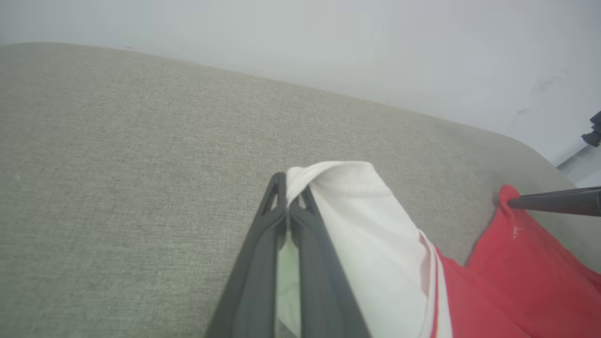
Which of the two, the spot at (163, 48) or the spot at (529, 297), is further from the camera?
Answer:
spot at (163, 48)
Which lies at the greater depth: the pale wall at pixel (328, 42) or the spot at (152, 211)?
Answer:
pale wall at pixel (328, 42)
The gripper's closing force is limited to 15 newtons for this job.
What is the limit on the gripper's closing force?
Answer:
The closing force is limited to 15 newtons.
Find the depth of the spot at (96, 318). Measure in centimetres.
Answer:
12.1
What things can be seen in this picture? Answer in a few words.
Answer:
White and red fabric, dark grippers, grey surface, pale background
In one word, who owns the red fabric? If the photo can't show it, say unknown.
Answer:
Unknown
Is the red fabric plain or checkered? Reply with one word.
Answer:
Plain
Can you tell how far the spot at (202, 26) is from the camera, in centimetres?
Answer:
47.8
